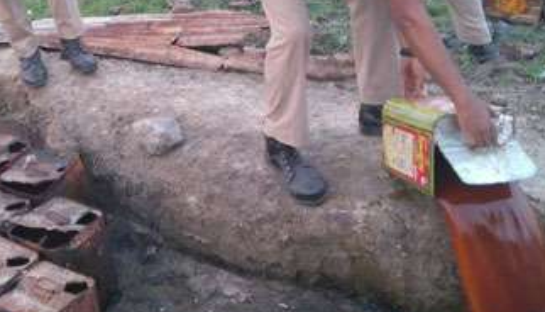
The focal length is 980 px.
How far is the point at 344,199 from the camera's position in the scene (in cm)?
460

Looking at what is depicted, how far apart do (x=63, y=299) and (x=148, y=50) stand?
2.28m

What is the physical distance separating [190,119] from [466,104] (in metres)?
1.81

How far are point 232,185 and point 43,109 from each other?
4.47ft

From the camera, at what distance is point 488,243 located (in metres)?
4.16

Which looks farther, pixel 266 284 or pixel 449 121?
pixel 266 284

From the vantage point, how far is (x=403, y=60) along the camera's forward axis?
5.23 meters

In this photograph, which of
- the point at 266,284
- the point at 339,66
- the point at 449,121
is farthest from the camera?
the point at 339,66

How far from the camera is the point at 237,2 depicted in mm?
6654

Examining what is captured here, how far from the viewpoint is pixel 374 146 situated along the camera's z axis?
4.87 metres

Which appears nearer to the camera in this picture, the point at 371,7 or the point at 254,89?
the point at 371,7

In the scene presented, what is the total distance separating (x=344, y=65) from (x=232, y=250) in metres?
1.44

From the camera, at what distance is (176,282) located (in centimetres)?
492

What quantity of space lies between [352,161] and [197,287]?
38.5 inches

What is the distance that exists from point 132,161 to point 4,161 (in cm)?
67

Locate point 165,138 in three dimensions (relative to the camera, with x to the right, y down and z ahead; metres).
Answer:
(-0.55, -0.09, 5.05)

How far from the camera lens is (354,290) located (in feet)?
15.3

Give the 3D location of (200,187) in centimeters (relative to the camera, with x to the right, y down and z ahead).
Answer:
(-36, 16, 492)

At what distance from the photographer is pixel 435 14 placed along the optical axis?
20.5ft

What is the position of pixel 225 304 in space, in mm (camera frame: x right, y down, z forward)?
(-224, 703, 4729)

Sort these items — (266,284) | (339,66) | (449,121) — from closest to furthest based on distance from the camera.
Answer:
(449,121), (266,284), (339,66)

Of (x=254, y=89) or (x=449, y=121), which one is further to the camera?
(x=254, y=89)

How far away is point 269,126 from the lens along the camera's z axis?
15.2ft
